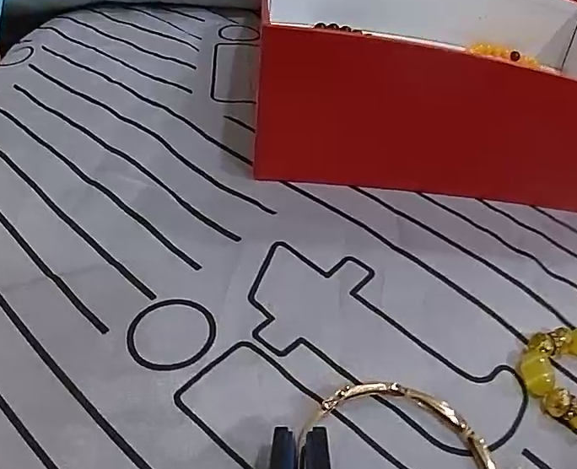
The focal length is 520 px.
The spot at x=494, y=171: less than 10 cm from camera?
No
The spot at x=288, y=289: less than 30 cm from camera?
Yes
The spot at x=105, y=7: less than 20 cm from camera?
No
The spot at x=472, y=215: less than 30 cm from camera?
Yes
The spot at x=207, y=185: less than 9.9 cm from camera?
No
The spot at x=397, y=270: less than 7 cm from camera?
No
